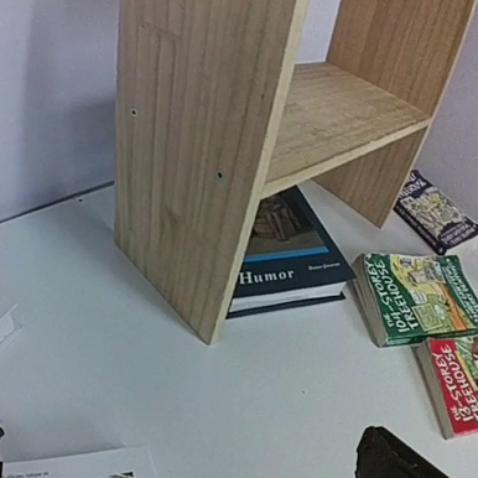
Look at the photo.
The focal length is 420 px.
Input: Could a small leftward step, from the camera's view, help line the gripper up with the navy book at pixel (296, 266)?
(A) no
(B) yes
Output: (A)
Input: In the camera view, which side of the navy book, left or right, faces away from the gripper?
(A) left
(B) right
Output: (B)
